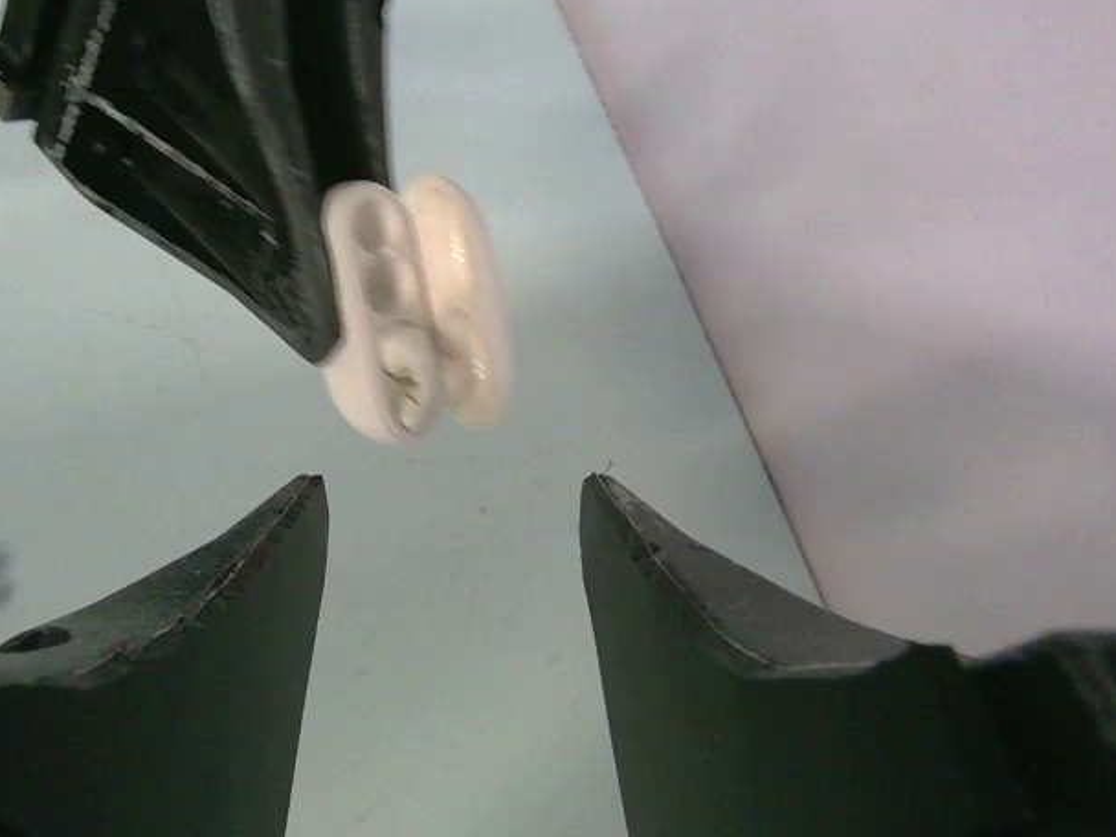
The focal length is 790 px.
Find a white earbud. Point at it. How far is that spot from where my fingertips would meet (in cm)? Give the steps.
Where the fingertips would meet: pixel (453, 490), depth ≈ 14.9 cm
White earbud: pixel (413, 364), depth ≈ 19.4 cm
Forward = object depth − fingertip depth = 19.4 − 14.9 = 4.5 cm
Right of the fingertips ≈ -1.0 cm
Down from the fingertips ≈ -2.6 cm
Total distance = √(forward² + right² + down²) = √(4.5² + (-1.0)² + (-2.6)²) = 5.3 cm
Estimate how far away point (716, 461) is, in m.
0.612
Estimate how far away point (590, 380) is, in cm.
58.7
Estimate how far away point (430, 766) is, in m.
0.454
